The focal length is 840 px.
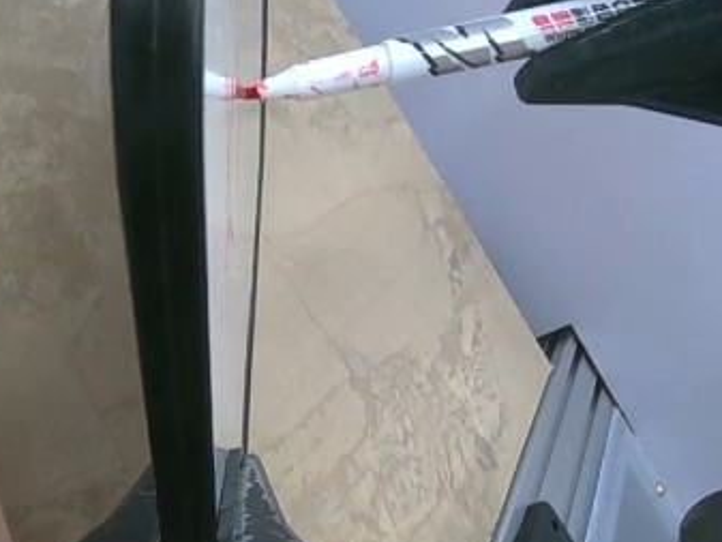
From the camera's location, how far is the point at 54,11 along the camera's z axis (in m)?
0.323

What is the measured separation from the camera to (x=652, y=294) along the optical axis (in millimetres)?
610

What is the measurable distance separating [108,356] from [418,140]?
1.269 ft

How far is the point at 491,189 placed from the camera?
0.615 metres

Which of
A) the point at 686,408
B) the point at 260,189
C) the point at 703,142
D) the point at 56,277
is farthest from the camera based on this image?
the point at 686,408

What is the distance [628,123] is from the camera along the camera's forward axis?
573 millimetres

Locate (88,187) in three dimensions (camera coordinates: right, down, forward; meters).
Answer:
(-0.098, -0.030, 0.296)

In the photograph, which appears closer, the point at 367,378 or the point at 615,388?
the point at 367,378

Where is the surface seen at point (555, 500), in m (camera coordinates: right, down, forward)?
(0.113, 0.134, 0.495)

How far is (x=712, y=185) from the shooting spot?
57.1cm

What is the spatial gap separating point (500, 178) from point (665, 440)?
0.235 metres

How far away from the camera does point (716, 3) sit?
7.10 inches

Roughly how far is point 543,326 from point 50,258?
1.461 ft

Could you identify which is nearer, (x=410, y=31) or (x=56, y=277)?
(x=56, y=277)

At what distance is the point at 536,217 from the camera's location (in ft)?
2.011

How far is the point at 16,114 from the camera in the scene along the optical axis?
0.282 meters

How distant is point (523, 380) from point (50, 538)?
0.377 m

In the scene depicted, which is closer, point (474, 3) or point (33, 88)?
point (33, 88)

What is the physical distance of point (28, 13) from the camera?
0.310m

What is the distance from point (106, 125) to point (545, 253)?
0.382 meters

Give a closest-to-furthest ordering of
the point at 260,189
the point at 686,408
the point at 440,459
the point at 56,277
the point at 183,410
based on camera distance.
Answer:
the point at 183,410
the point at 56,277
the point at 260,189
the point at 440,459
the point at 686,408

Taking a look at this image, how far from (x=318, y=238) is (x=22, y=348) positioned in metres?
0.193

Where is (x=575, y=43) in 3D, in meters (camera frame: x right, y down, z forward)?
(0.045, -0.048, 0.190)
